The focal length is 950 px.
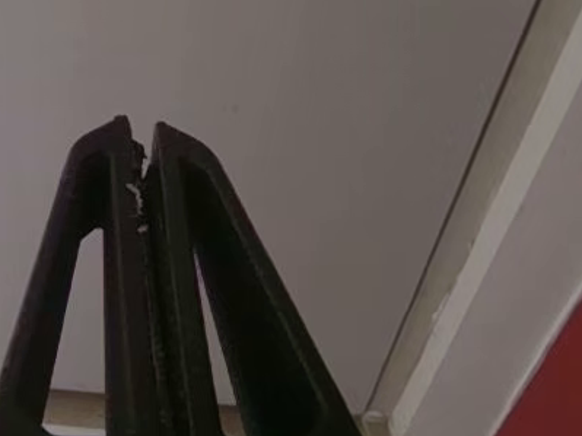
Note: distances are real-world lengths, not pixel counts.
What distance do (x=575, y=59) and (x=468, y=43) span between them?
0.232 feet

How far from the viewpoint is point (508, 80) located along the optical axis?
0.776 metres

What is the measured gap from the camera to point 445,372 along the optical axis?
1.009m

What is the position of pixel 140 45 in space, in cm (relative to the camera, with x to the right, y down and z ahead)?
(-11.6, -13.3, 72.3)

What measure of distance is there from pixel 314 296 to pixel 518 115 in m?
0.278

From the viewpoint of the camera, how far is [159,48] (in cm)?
72.4

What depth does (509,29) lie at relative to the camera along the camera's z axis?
2.422 ft

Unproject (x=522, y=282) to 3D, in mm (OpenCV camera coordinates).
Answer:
(192, 54, 904)

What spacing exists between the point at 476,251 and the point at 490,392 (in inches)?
7.99

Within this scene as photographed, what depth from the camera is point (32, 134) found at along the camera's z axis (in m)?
0.784

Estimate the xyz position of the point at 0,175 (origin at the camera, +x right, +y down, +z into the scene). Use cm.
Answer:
(-25.8, -3.8, 81.9)

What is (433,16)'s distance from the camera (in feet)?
2.375

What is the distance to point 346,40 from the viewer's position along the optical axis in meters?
0.734

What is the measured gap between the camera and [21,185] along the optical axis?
32.67 inches

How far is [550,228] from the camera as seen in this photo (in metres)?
0.851
